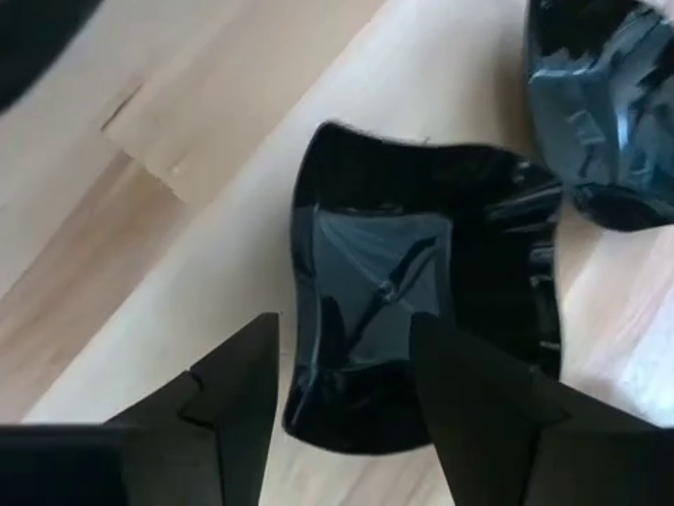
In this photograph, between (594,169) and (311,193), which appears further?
(594,169)

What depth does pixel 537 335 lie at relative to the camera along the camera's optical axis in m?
0.140

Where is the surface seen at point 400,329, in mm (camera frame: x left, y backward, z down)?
(-18, -132, 22)

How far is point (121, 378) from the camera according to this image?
0.436 feet

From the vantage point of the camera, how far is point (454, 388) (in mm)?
83

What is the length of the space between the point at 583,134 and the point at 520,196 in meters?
0.056

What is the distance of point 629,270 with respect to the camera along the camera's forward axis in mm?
205

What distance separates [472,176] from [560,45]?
73mm

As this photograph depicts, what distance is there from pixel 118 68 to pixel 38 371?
0.095m

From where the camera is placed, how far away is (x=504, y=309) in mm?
141

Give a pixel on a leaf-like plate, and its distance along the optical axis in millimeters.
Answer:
(619, 113), 178 millimeters

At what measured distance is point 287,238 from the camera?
15.3 cm

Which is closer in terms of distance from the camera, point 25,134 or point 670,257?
point 25,134

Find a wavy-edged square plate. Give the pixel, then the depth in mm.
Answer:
(423, 301), 136 mm

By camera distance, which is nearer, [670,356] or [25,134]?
[25,134]

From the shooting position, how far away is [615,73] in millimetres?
177

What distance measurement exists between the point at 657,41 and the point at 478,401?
7.07 inches

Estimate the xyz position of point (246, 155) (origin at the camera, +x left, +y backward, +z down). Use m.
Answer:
(0.030, -0.150, -0.032)

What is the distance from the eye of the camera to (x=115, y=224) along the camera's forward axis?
135 mm
